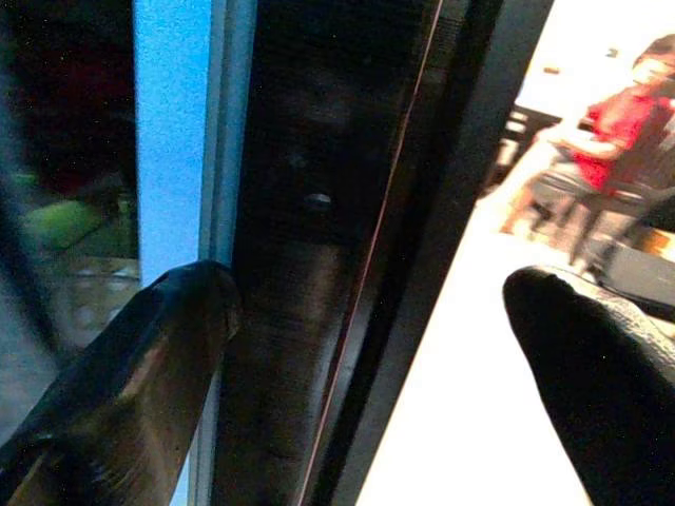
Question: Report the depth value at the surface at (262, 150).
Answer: 8.8 centimetres

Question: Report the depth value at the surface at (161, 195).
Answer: 9.2 centimetres

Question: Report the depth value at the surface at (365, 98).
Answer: 8.3 centimetres

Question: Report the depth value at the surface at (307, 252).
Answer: 10.1 centimetres

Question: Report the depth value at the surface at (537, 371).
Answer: 8.5 centimetres

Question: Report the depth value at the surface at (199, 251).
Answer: 9.6 centimetres

